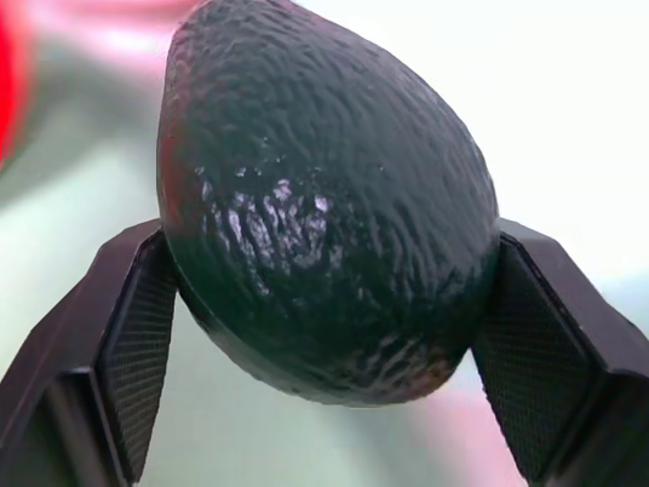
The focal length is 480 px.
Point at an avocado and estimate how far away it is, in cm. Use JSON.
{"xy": [327, 195], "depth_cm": 6.3}
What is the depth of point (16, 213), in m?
0.179
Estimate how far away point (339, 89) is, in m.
0.072
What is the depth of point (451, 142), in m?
0.075
